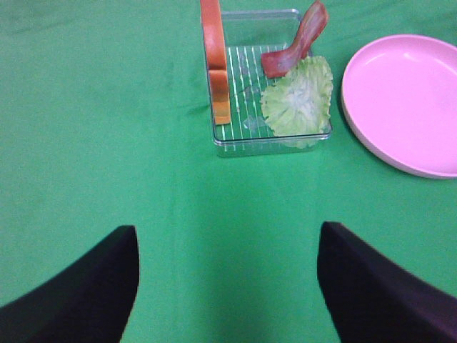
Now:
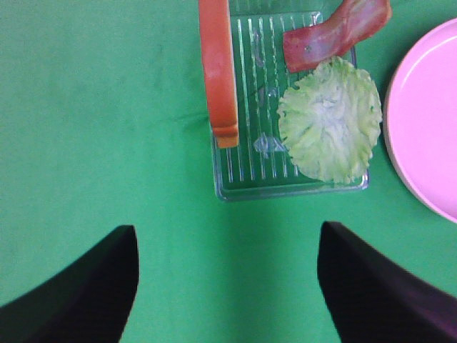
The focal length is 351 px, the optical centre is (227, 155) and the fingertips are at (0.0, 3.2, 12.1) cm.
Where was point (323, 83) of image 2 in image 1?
[292, 81]
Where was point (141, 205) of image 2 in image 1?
[151, 166]
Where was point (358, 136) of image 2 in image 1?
[320, 100]
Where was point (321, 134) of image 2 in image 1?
[295, 114]
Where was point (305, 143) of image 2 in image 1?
[283, 121]
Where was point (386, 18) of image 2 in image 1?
[326, 21]
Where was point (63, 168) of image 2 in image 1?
[91, 141]
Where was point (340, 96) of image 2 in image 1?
[306, 84]
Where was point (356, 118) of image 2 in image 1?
[317, 90]
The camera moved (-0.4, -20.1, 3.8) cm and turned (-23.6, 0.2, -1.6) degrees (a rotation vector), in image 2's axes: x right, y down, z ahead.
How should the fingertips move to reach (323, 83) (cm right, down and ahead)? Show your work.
Match in image 1: (292, 81)
Lens distortion: small
Corrected for the turn = (292, 81) rotated by (23.6, -0.2, 1.6) degrees = (308, -93)
Shift in y = -93 − 83 = -176 px
Pixels from centre = -93 − 155 = -248 px
Depth = (focal length × move down − pixels from centre × move ahead) / shift = (351 × (-20.1) − (-248) × 3.8) / (-176) = (-7055.1 − (-942.4)) / (-176) = -6112.7 / (-176) = 34.7 cm
Right of the camera = (x − centre x) × depth / focal length = (323 − 227) × 34.7 / 351 = 9.5 cm
Down from the camera = (y − centre y) × depth / focal length = (83 − 155) × 34.7 / 351 = -7.1 cm
Offset = (right, down, depth) − fingertips = (9.5, -7.1, 34.7) − (0.0, 3.2, 12.1) = (9.5, -10.3, 22.6) cm
If I closed now, would that point be between the fingertips? no
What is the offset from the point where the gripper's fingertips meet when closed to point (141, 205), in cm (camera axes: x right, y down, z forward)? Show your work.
Match in image 1: (151, 166)
Lens distortion: small
Corrected for the turn = (151, 166) rotated by (23.6, -0.2, 1.6) degrees = (146, 12)
Shift in y = 12 − 205 = -193 px
Pixels from centre = 12 − 155 = -143 px
Depth = (focal length × move down − pixels from centre × move ahead) / shift = (351 × (-20.1) − (-143) × 3.8) / (-193) = (-7055.1 − (-543.4)) / (-193) = -6511.7 / (-193) = 33.7 cm
Right of the camera = (x − centre x) × depth / focal length = (141 − 227) × 33.7 / 351 = -8.3 cm
Down from the camera = (y − centre y) × depth / focal length = (205 − 155) × 33.7 / 351 = 4.8 cm
Offset = (right, down, depth) − fingertips = (-8.3, 4.8, 33.7) − (0.0, 3.2, 12.1) = (-8.3, 1.6, 21.6) cm
If I closed now, would that point be between the fingertips? no
